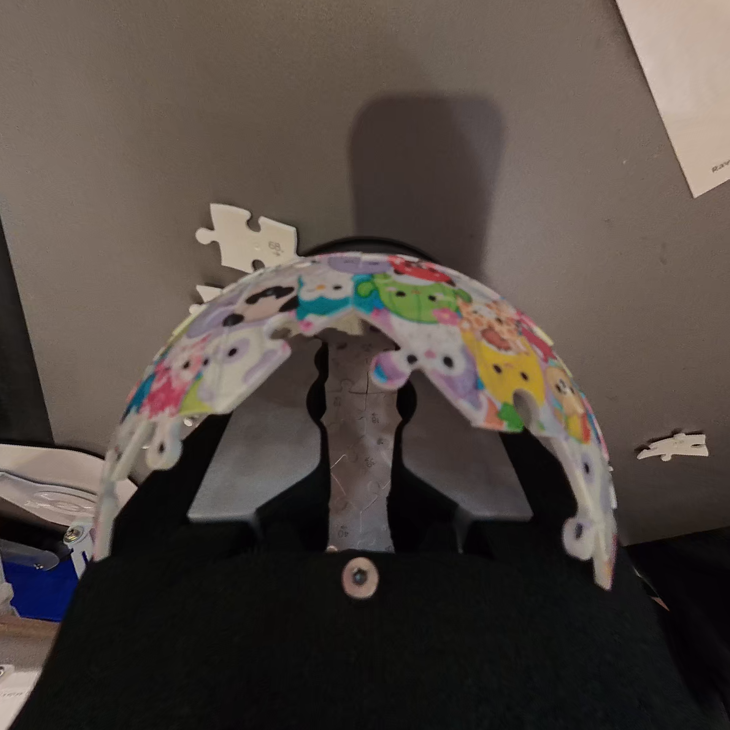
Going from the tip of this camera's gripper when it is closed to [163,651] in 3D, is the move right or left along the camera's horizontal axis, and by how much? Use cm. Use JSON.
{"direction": "left", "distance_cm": 2.6}

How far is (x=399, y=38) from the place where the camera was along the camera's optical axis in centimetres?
8.0

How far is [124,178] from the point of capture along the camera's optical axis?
10.6 centimetres

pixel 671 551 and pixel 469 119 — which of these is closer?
pixel 469 119

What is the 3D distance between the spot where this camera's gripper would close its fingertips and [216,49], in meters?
0.104

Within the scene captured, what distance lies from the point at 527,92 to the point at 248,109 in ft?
0.264

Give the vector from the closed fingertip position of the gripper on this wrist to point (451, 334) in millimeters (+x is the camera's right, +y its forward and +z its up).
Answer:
(16, -90, -4)

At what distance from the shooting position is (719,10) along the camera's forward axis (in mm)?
73

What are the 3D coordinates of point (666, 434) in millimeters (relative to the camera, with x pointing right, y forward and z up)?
(195, 199, -45)

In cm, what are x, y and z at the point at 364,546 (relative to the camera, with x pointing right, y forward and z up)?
(0.0, 13.0, -7.7)

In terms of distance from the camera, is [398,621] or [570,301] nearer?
[398,621]

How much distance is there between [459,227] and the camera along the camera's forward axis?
0.113 meters

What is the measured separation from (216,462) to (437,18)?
0.401 feet

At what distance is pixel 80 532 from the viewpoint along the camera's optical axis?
36.2cm

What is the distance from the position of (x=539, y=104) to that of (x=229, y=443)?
4.99 inches

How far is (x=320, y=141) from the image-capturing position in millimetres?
96

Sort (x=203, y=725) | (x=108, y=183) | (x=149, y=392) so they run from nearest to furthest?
(x=203, y=725)
(x=149, y=392)
(x=108, y=183)

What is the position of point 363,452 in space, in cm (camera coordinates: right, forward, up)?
(-0.1, 14.9, -4.3)

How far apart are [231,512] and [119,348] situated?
0.510 ft

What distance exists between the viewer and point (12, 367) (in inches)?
7.22

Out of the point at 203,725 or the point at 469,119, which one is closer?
the point at 203,725

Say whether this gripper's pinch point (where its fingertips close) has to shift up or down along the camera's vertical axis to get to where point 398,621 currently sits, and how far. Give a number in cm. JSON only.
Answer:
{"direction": "down", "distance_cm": 4.7}

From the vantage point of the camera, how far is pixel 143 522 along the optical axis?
0.060 m

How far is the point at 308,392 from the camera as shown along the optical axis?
0.094 metres

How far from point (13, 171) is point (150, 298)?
0.056 metres

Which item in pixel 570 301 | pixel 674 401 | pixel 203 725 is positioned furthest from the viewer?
pixel 674 401
